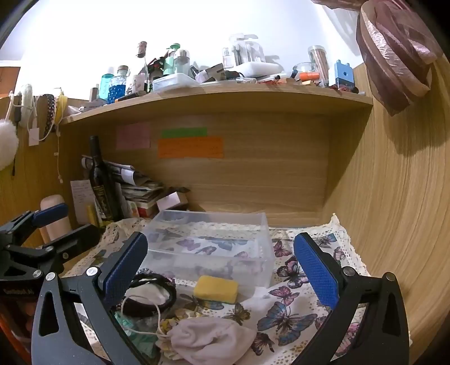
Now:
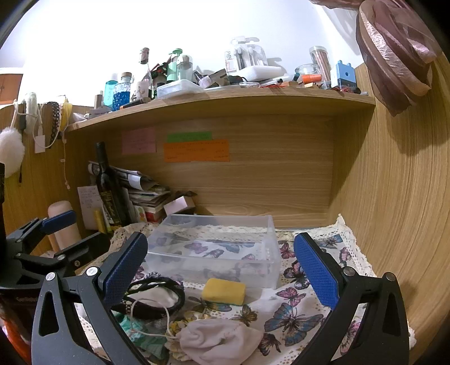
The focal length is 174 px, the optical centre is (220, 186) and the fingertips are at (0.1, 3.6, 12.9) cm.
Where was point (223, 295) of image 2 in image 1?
[215, 293]
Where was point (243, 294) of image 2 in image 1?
[236, 293]
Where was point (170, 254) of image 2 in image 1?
[162, 251]
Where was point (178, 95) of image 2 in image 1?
[174, 89]
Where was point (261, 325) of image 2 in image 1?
[254, 324]
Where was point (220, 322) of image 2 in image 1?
[212, 320]
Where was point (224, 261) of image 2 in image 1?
[217, 258]
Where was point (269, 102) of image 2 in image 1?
[265, 99]
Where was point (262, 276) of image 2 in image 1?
[255, 274]
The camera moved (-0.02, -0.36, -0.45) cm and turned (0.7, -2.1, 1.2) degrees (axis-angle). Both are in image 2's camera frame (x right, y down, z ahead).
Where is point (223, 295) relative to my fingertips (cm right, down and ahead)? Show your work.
Match in image 1: (215, 293)
Lens distortion: too large to triangulate
Depth ~ 23.2 cm
Right of the camera ~ 0.5 cm
Down from the camera ~ 17.1 cm
From the fingertips = (right, down, depth) - fingertips = (0.5, 17.1, 23.2) - (0.1, 3.6, 12.9) = (0.4, 13.5, 10.3) cm
Between the fingers? no
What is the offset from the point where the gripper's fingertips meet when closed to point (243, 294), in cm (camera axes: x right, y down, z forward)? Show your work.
Match in image 1: (236, 293)
Lens distortion: too large to triangulate
Depth ~ 23.3 cm
Right of the camera ~ 3.6 cm
Down from the camera ~ 17.1 cm
From the fingertips = (right, down, depth) - fingertips = (3.6, 17.1, 23.3) - (0.1, 3.6, 12.9) = (3.5, 13.5, 10.4) cm
Between the fingers? no
